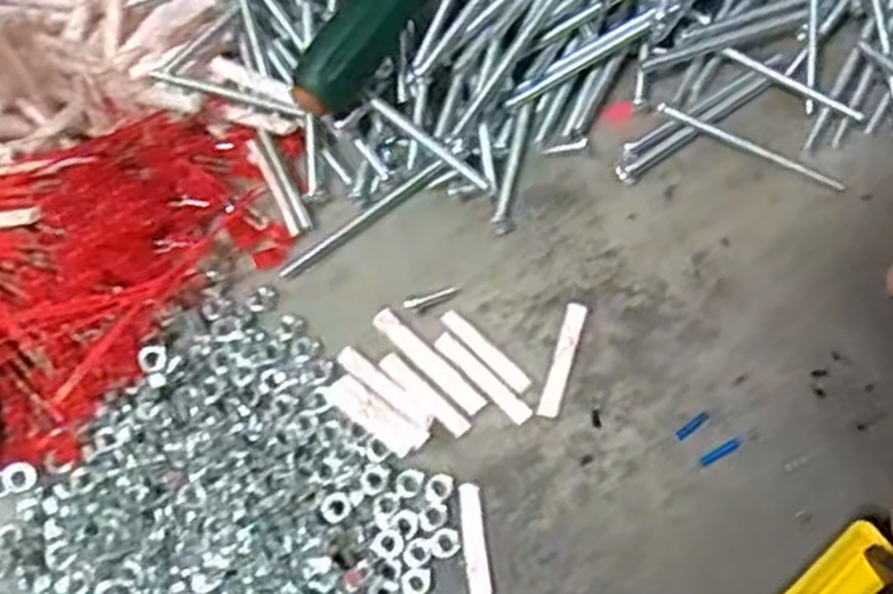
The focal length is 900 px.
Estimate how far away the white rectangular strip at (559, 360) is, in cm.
23.6
